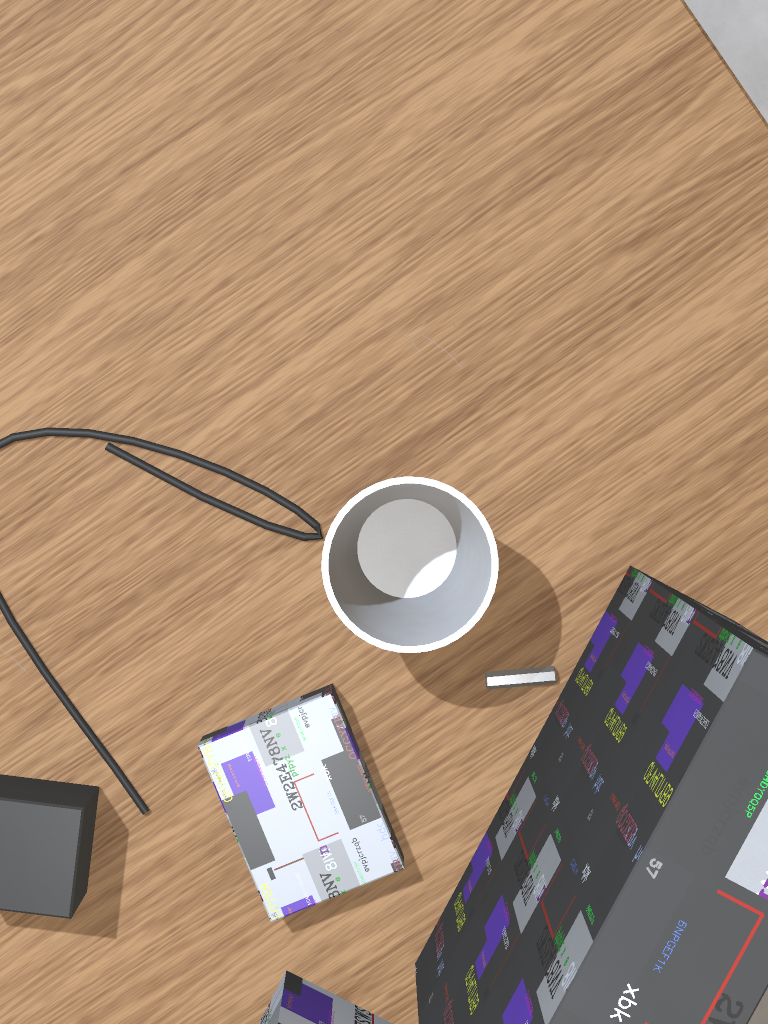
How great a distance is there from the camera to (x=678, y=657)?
2.447 feet

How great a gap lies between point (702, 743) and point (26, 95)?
48.9 centimetres

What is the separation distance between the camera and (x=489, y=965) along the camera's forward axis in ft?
2.60

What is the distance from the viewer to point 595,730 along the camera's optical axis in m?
0.83

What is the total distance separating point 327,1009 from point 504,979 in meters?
0.21

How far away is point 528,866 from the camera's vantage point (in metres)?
0.82

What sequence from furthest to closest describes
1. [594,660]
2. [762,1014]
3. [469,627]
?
[762,1014] → [594,660] → [469,627]

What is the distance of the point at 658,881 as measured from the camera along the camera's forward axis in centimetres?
64.7

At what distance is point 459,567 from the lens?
93.9 centimetres

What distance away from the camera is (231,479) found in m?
0.96

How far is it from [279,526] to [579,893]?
305 millimetres

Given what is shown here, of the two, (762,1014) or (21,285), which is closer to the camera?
(21,285)

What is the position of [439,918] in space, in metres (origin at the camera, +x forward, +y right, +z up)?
(0.968, 0.027, -0.197)

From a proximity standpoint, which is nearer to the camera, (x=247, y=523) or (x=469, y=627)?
(x=469, y=627)

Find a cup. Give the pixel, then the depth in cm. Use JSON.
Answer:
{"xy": [410, 564], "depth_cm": 95.5}

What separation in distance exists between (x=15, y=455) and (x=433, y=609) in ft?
0.70

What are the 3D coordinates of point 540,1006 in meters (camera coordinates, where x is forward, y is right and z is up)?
(0.673, 0.053, -0.167)

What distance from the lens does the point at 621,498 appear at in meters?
0.96
